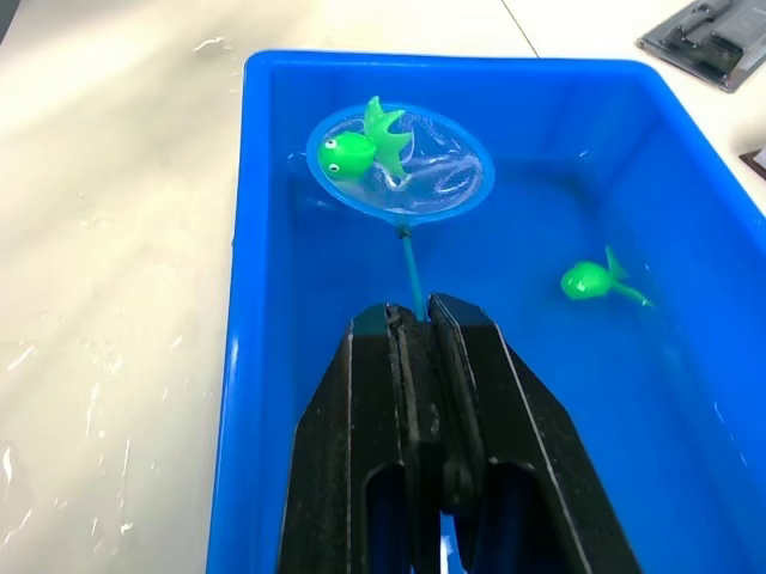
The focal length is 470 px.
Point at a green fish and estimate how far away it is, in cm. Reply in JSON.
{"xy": [351, 152], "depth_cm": 17.6}
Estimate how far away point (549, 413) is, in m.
0.061
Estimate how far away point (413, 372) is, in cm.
6.7
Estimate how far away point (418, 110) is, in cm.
19.4
